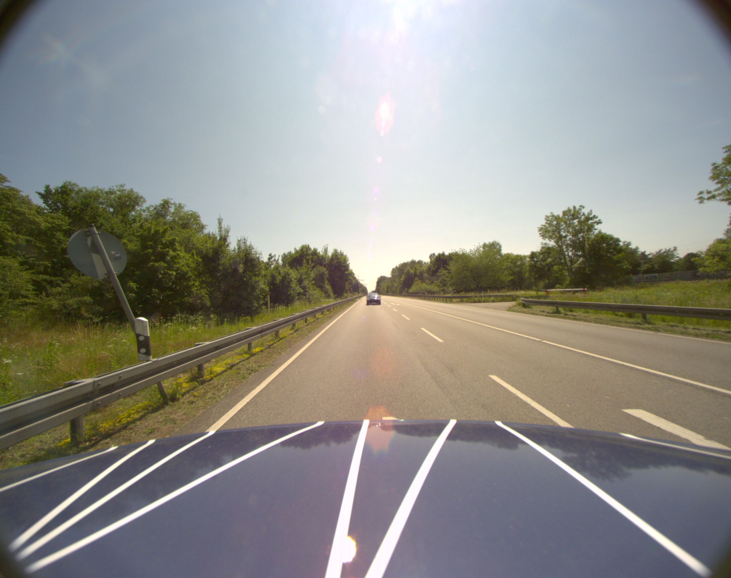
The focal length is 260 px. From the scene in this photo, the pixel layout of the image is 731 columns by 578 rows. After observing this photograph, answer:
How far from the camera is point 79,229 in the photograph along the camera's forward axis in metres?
20.5

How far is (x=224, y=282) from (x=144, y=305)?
4593 mm

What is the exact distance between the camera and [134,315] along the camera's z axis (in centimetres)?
1561

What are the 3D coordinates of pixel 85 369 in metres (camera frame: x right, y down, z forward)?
(-5.46, 1.50, 4.99)

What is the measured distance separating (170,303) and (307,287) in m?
13.3

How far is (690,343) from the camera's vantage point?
717 centimetres

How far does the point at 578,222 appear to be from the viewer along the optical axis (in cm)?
3866

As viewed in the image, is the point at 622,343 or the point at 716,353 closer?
the point at 716,353

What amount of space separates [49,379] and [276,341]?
15.5 ft

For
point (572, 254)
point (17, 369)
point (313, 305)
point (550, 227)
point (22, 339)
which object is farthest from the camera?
point (550, 227)

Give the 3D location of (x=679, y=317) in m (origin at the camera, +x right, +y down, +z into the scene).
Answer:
(9.67, 0.79, 7.94)

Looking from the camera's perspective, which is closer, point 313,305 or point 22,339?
point 22,339

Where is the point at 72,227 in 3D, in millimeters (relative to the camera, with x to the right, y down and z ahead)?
(-22805, -5009, 19846)

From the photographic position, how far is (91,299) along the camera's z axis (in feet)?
45.1

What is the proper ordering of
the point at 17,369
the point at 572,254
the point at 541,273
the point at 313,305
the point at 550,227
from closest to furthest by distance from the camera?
the point at 17,369
the point at 313,305
the point at 572,254
the point at 550,227
the point at 541,273

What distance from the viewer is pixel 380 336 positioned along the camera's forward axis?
9.58 meters

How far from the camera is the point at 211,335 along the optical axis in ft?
34.3

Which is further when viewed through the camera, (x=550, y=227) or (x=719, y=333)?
(x=550, y=227)

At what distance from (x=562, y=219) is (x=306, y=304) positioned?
39583 millimetres

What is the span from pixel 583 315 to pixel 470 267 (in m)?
25.0

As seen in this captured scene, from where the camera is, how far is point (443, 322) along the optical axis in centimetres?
1320

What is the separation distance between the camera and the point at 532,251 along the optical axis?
5102 centimetres

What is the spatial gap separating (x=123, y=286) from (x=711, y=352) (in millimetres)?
23654
